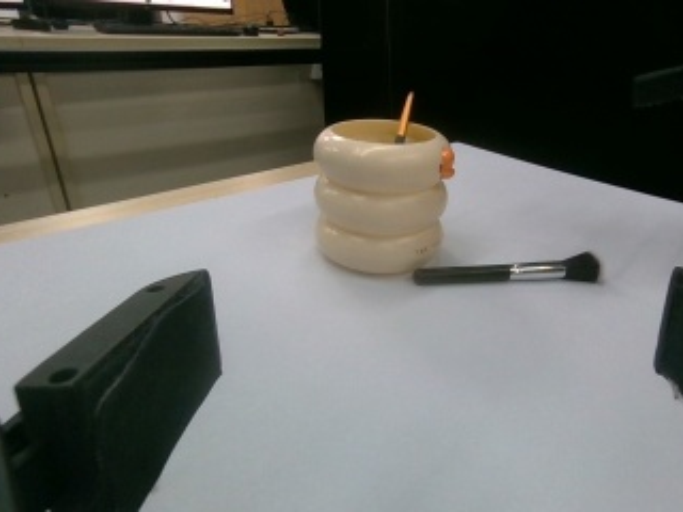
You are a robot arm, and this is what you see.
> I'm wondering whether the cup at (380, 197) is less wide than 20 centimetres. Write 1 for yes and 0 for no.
1
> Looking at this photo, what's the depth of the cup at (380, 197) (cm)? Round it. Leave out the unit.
32
